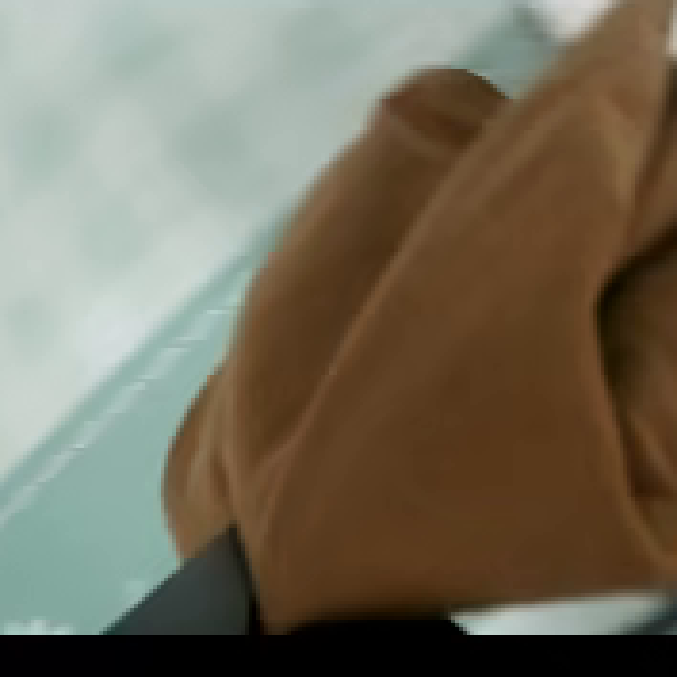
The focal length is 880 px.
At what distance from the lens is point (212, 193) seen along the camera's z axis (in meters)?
0.53

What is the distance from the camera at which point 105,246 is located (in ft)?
1.80

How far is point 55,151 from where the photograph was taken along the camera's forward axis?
544 mm

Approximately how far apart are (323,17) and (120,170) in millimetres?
153

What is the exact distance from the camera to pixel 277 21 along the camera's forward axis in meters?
0.50

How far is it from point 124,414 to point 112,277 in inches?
3.54

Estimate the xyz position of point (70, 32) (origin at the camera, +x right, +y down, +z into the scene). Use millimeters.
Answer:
(-162, -186, 526)

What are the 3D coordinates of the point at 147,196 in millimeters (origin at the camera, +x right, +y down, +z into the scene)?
(-118, -88, 537)

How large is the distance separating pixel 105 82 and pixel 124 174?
56 mm

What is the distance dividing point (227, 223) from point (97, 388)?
14.1cm

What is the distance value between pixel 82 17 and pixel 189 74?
0.07 metres

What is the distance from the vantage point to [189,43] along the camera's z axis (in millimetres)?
513

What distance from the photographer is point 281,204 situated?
0.52 m

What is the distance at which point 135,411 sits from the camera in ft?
1.84

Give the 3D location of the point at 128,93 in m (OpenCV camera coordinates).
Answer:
(-0.127, -0.149, 0.528)

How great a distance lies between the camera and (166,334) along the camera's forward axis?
1.795ft

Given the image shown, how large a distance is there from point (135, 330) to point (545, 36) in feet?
0.96

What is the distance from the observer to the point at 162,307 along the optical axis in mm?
547
